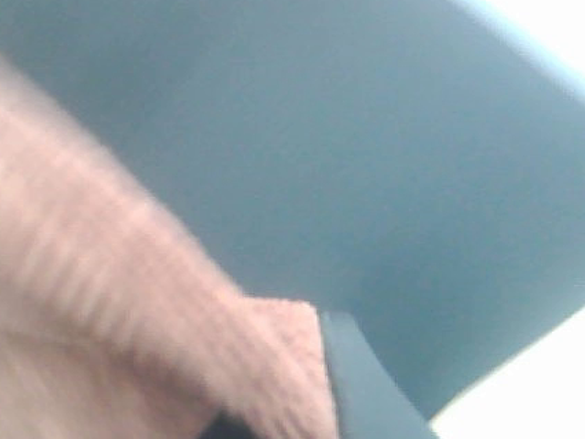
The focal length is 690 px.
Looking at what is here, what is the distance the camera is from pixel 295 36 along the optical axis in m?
0.521

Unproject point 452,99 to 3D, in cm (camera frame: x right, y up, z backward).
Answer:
(11.8, 8.9, -50.5)

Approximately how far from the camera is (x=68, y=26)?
20.61 inches

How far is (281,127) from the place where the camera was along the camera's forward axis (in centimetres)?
50.8

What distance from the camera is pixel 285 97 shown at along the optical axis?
0.512 metres

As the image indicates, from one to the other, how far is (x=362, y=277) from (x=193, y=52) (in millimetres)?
212

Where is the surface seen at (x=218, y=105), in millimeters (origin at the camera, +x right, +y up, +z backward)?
(-56, 86, -513)

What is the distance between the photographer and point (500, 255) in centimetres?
48.6

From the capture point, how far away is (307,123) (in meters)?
0.507

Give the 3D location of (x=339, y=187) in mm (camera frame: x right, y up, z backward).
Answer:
(34, 23, -495)

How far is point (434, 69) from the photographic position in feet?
1.672

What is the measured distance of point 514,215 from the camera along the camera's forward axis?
48.9 cm

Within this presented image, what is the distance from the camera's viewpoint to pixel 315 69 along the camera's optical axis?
20.27 inches
